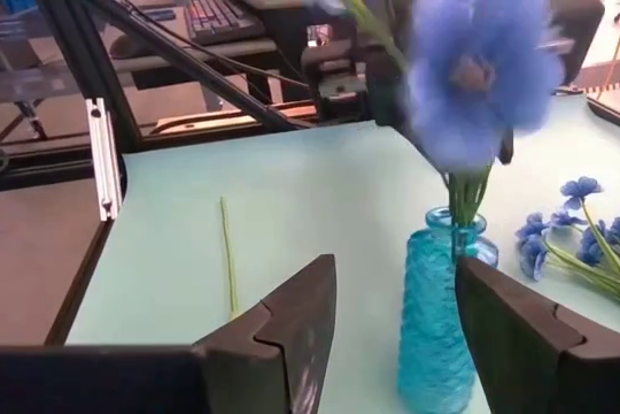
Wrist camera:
Q1. Please find the distance between the blue vase and the gripper's fingertips. No need to be exact. Don't use digits.
A1. one hundred forty-one millimetres

